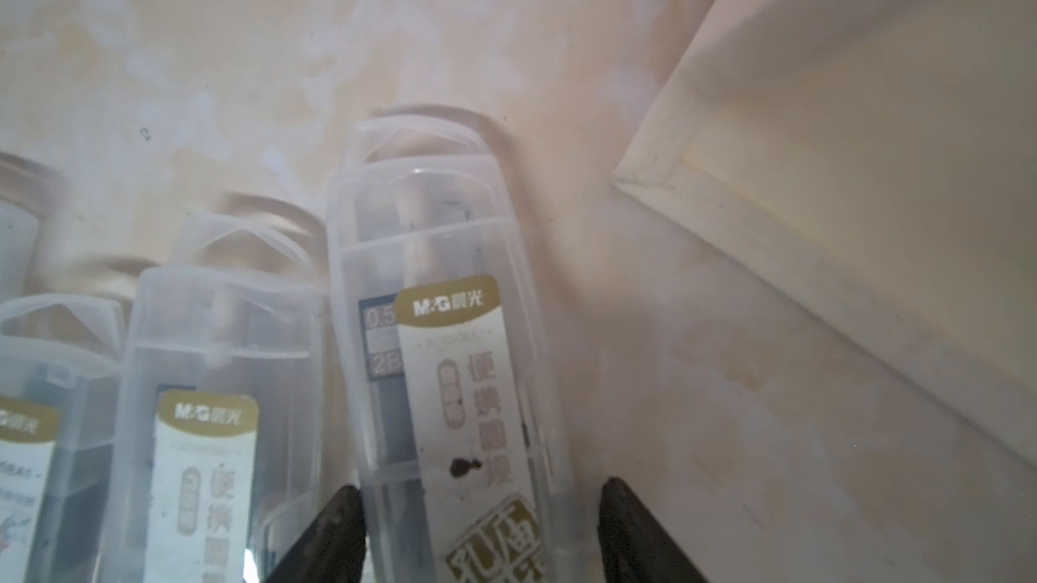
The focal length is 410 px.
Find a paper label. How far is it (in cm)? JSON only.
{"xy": [204, 424], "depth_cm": 8.9}
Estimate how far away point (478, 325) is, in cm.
8.8
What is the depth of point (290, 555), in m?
0.068
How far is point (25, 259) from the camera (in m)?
0.107
